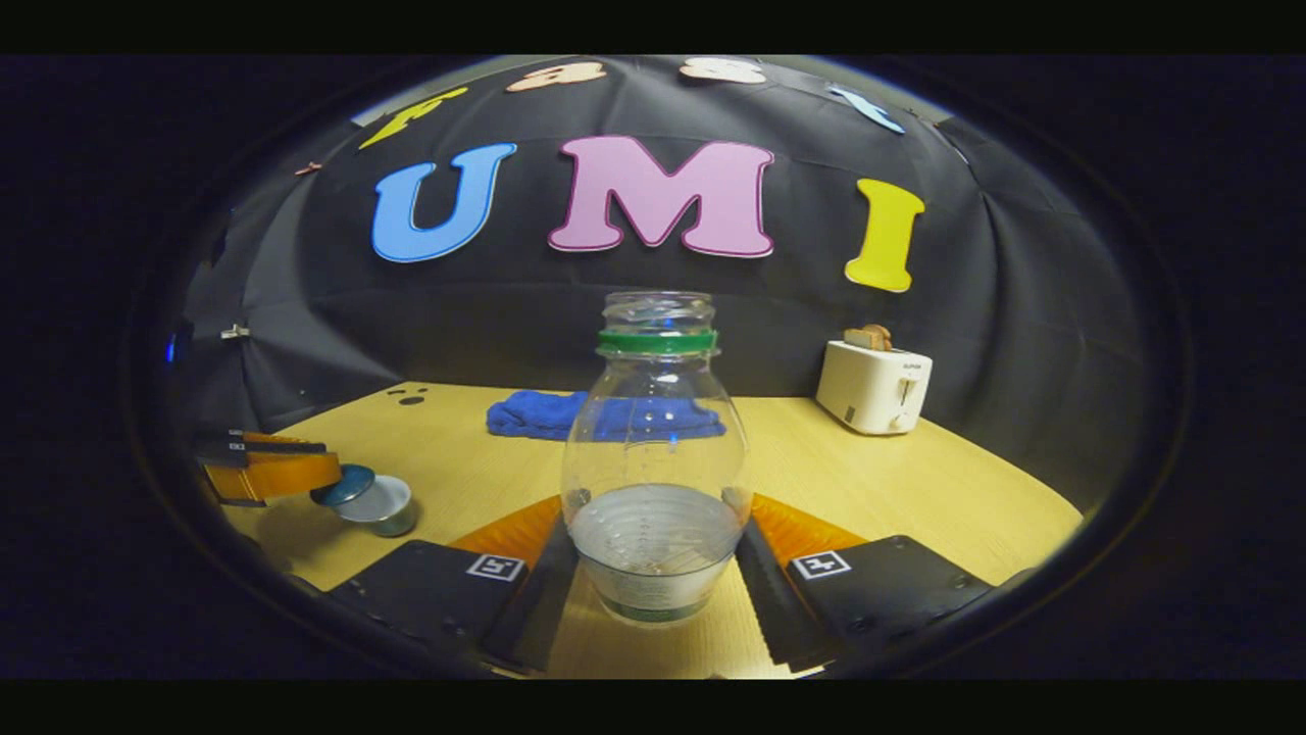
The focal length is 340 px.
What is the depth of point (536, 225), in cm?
51.9
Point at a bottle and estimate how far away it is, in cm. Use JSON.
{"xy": [655, 501], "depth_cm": 9.2}
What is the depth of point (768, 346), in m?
0.611
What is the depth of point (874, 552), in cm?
7.1
